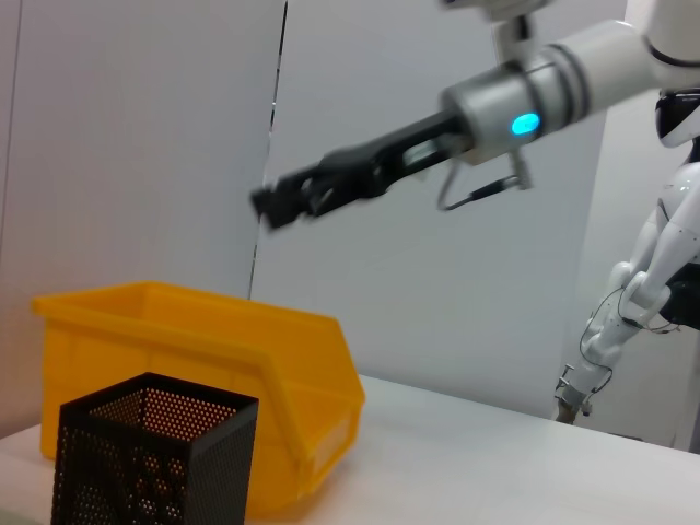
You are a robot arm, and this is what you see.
[request] Of the spot at (x=112, y=92) and the spot at (x=677, y=346), which lies nearer to the camera?
[reply] Of the spot at (x=112, y=92) and the spot at (x=677, y=346), the lower depth value goes to the spot at (x=112, y=92).
[request] What depth does the camera see the spot at (x=381, y=202) at? No need to be exact.
[reply] From where the picture was taken, the spot at (x=381, y=202) is about 82 cm away.
[request] please estimate depth for the spot at (x=81, y=62)
No need to be exact.
[reply] The camera sees the spot at (x=81, y=62) at a depth of 54 cm.
